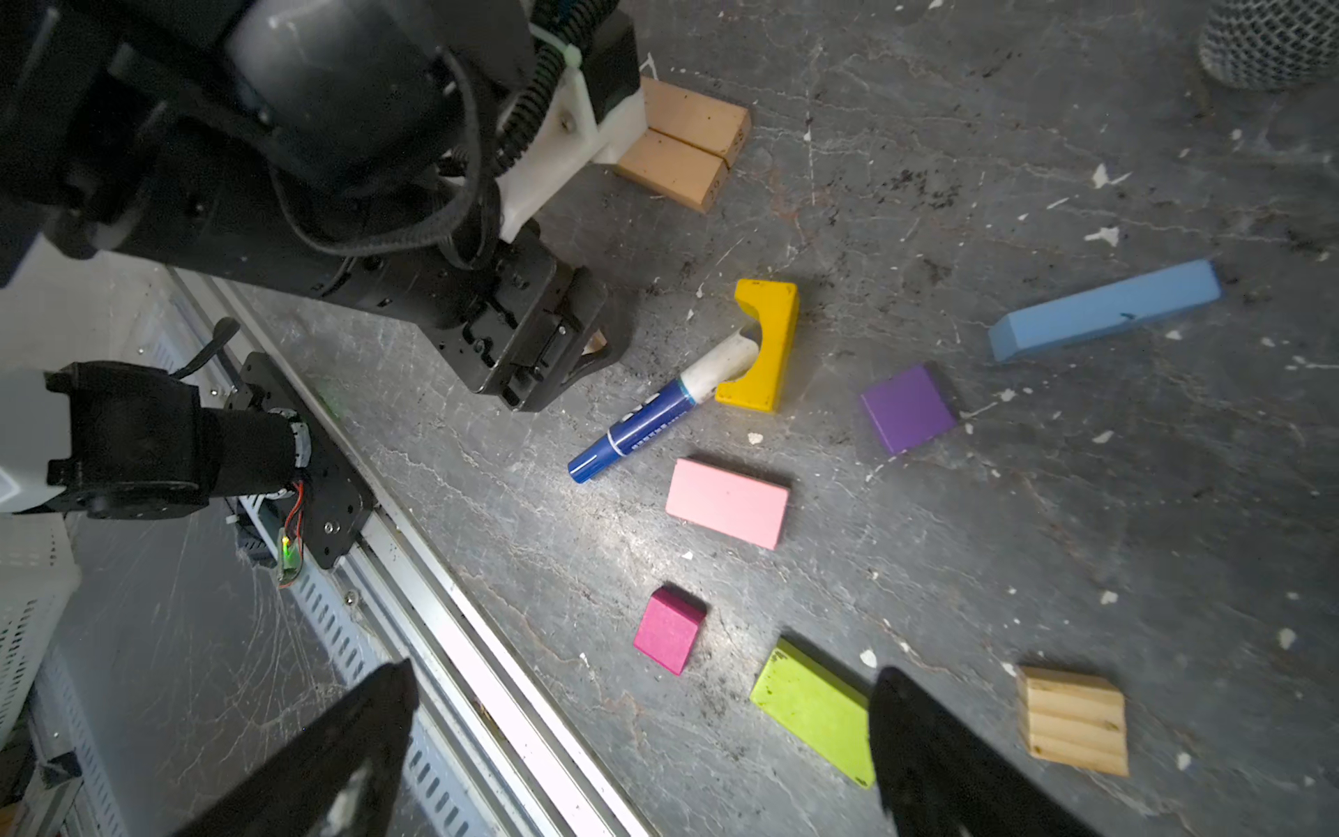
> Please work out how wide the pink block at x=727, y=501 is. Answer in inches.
1.1 inches
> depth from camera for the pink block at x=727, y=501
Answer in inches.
9.5 inches
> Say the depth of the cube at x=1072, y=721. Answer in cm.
18.3 centimeters
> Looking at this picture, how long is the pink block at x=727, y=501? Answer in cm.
5.9 centimeters
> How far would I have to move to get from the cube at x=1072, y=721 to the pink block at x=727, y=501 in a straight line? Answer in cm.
15.6 centimeters
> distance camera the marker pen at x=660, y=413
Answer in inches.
10.0 inches
